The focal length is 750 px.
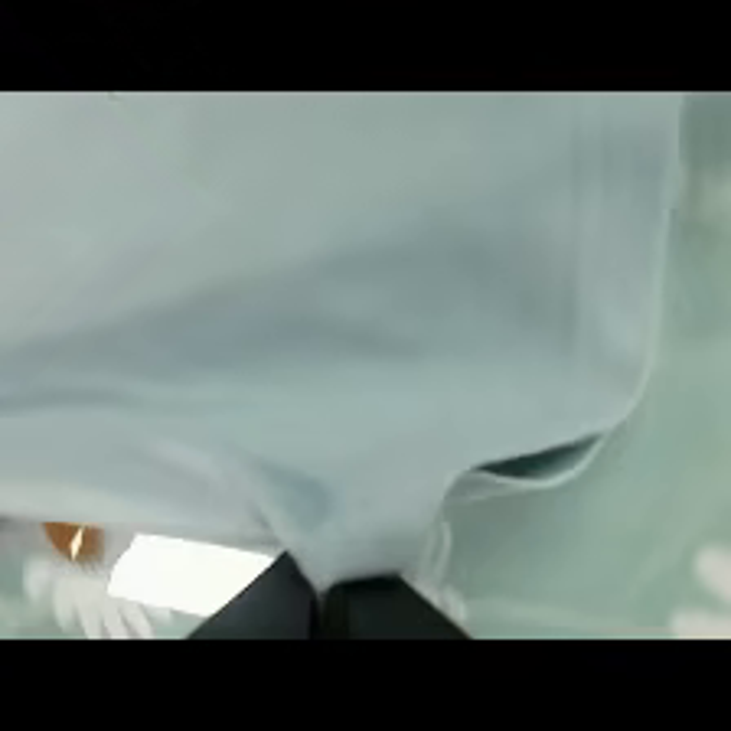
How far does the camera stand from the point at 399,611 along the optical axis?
5.60 inches

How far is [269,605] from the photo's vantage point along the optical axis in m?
0.144
